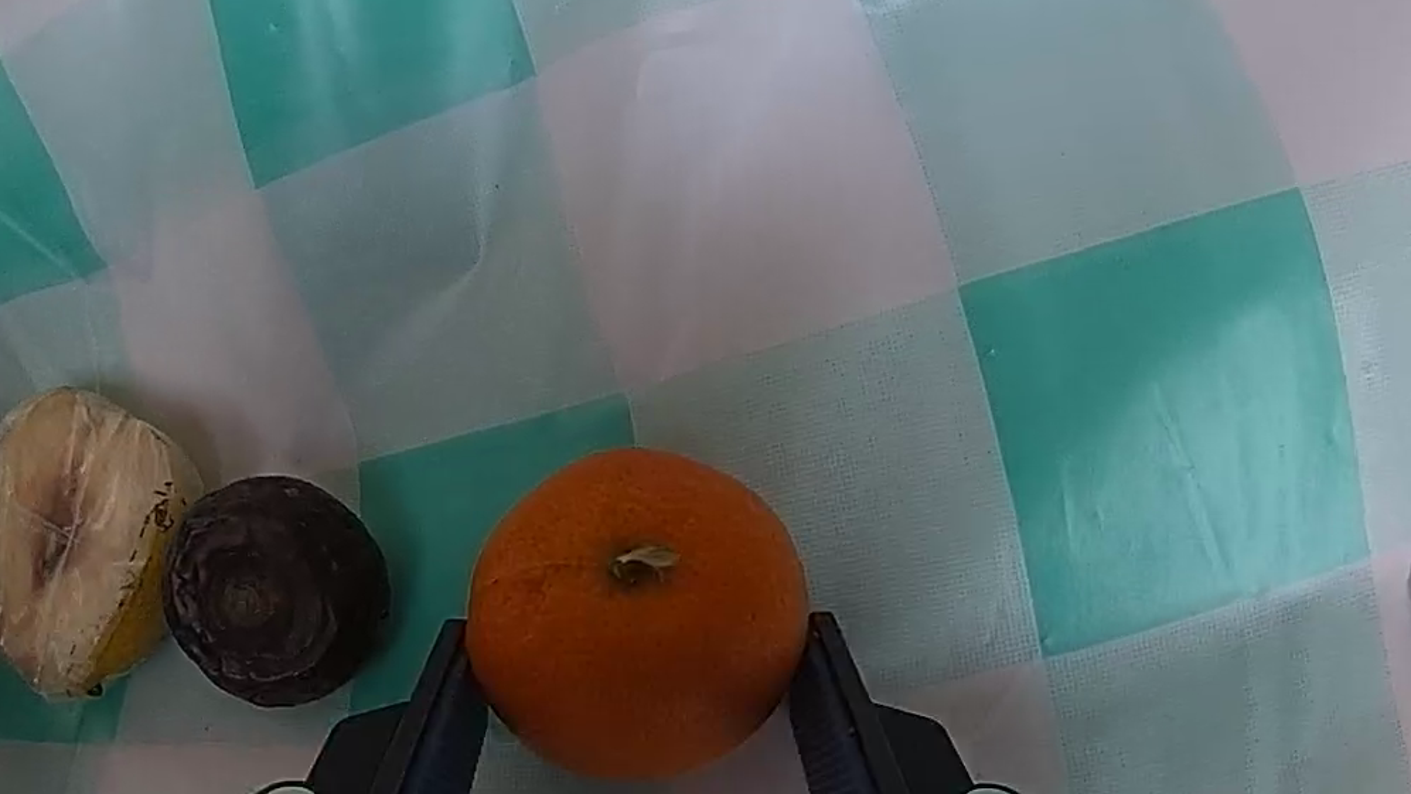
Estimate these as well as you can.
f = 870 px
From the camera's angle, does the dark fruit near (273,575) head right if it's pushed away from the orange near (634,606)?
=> no
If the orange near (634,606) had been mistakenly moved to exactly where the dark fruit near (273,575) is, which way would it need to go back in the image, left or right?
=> right
